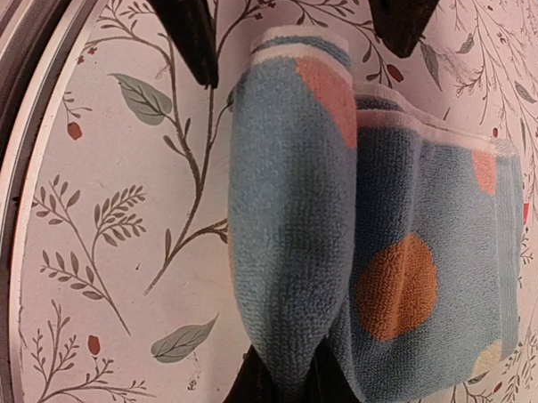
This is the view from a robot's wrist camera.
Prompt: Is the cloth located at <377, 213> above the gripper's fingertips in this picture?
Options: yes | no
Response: yes

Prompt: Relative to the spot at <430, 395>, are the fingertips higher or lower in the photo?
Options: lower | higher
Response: higher

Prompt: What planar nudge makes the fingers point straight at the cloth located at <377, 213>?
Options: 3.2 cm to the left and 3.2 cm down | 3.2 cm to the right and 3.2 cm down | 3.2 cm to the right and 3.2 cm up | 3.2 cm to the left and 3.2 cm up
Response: 3.2 cm to the right and 3.2 cm up

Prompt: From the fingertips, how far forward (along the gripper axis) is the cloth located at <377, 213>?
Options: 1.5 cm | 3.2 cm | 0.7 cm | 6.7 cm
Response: 3.2 cm

